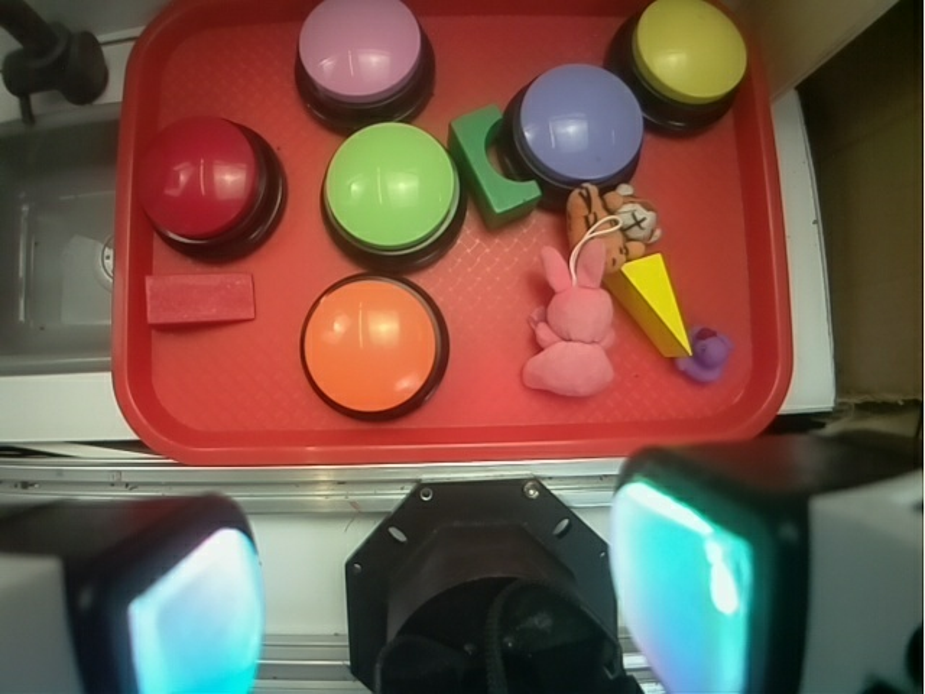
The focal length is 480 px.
Prompt: hey, quick one: which side does the yellow wedge @ (652,302) need to scoot toward to be centred horizontally in the picture?
A: left
B: right
Response: A

Prompt: is the purple-blue button @ (578,125) left or right of the pink button @ (360,51) in this picture?
A: left
B: right
Response: B

Prompt: The purple-blue button @ (578,125) remains still. In the picture, must the yellow wedge @ (652,302) travel down or up to get to it?
A: down
B: up
Response: B

Prompt: Does the purple-blue button @ (578,125) measure less than 14 cm in width?
A: Yes
B: No
Response: A

